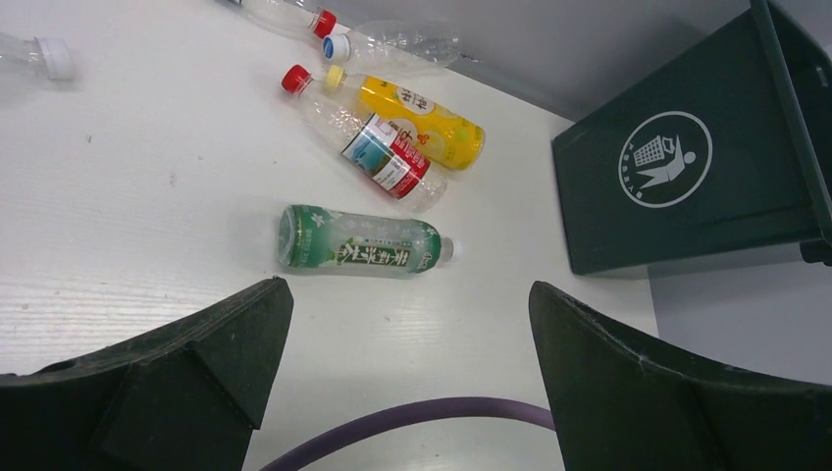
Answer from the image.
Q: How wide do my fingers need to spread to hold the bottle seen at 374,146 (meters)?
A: 0.061 m
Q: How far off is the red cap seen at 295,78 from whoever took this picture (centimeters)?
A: 47.3 cm
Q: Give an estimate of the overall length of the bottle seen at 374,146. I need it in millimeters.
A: 224 mm
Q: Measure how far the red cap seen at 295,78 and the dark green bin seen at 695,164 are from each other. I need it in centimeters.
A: 50.4 cm
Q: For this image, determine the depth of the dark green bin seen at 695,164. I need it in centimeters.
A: 54.2 cm
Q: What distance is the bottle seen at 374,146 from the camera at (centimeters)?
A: 49.1 cm
